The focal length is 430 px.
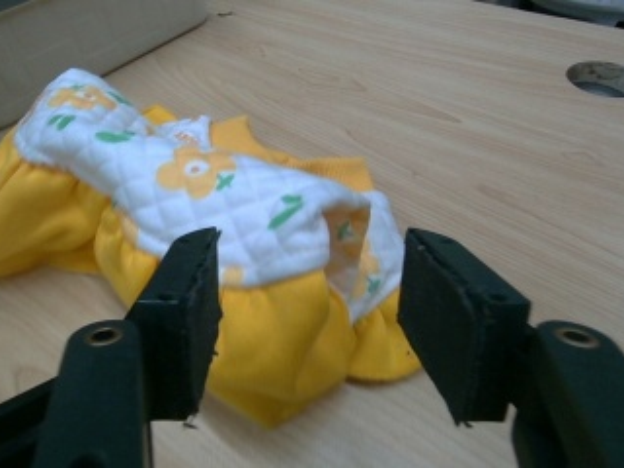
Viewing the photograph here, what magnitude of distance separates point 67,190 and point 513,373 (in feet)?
0.585

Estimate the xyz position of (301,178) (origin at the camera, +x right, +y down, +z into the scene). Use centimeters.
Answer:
(-0.4, -2.0, 15.5)

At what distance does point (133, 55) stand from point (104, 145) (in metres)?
0.234

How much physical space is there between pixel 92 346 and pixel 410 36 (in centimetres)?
37.8

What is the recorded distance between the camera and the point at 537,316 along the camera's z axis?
19.3 centimetres

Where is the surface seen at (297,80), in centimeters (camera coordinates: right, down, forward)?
(-1.2, -11.9, 32.8)

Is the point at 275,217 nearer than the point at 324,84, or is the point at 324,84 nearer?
the point at 275,217

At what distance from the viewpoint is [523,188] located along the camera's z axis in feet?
0.807

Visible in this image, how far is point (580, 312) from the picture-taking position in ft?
0.640

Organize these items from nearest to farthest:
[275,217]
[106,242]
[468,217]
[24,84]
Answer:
[275,217]
[106,242]
[468,217]
[24,84]

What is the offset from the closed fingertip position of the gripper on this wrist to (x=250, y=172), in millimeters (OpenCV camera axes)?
(-22, -29, 44)

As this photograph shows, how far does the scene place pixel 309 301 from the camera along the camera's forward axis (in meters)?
0.136

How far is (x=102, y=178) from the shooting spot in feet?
0.533

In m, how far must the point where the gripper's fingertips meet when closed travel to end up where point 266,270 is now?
0.027

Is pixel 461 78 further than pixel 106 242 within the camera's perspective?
Yes

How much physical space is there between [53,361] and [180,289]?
0.149 metres

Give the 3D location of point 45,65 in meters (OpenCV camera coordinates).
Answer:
(-0.198, -0.126, 0.297)

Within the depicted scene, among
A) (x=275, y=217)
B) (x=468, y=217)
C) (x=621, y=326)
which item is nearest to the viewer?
(x=275, y=217)

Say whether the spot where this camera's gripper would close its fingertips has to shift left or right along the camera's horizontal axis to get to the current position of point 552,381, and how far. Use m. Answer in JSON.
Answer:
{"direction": "right", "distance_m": 0.036}

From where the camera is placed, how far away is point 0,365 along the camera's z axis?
0.178 metres

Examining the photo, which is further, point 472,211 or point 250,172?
point 472,211

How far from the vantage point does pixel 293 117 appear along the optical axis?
0.295m

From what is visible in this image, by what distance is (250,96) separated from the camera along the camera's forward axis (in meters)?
0.315

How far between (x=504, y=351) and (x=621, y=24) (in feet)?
5.989

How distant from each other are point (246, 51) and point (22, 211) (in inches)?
9.73

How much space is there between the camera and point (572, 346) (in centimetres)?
6.8

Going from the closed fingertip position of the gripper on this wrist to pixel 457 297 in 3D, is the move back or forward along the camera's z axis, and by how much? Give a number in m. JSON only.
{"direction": "back", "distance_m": 0.033}
